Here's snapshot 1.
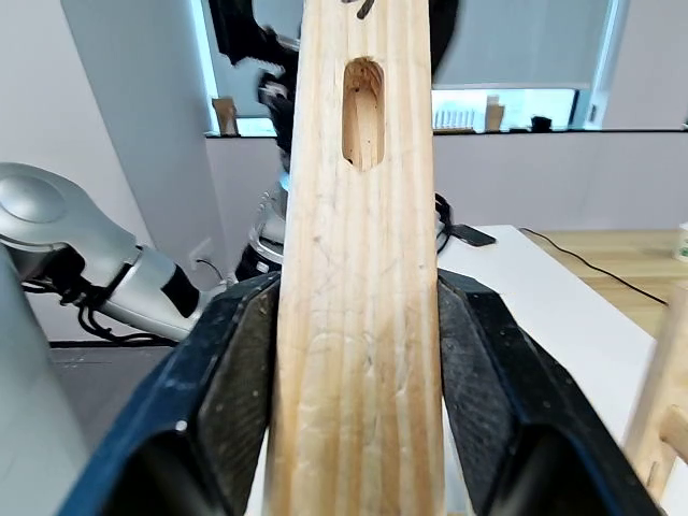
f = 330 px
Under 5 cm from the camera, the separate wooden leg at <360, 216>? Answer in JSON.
{"estimate": false}
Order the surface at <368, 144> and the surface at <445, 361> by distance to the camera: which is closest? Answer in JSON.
{"estimate": "surface at <445, 361>"}
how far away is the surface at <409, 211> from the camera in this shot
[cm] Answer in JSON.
{"estimate_cm": 8.7}
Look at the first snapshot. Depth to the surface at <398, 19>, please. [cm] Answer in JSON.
{"estimate_cm": 10.1}
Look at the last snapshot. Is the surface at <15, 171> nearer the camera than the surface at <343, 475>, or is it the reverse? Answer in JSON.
{"estimate": "surface at <343, 475>"}
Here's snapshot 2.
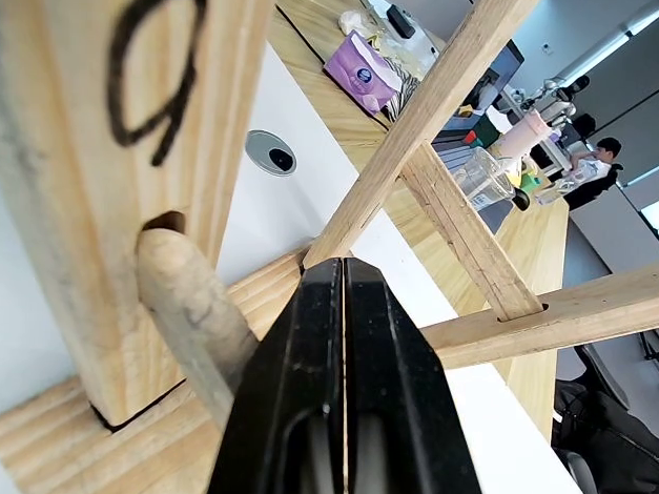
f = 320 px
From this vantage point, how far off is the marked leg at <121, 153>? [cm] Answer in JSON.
{"estimate_cm": 5.9}
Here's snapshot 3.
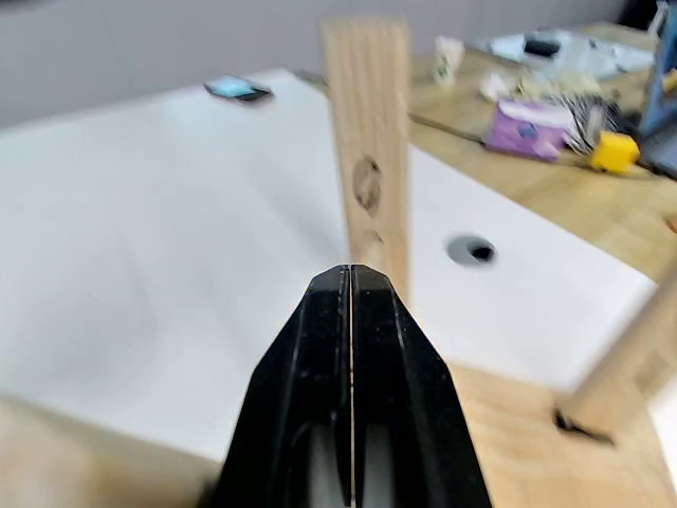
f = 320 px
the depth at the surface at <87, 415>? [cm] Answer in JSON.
{"estimate_cm": 25.2}
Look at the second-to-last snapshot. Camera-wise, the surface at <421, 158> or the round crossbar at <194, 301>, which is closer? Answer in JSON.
{"estimate": "round crossbar at <194, 301>"}
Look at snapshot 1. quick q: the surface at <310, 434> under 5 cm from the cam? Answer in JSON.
{"estimate": false}
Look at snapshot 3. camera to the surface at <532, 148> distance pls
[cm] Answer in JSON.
{"estimate_cm": 56.9}
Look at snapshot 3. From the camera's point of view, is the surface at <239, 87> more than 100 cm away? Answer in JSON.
{"estimate": false}
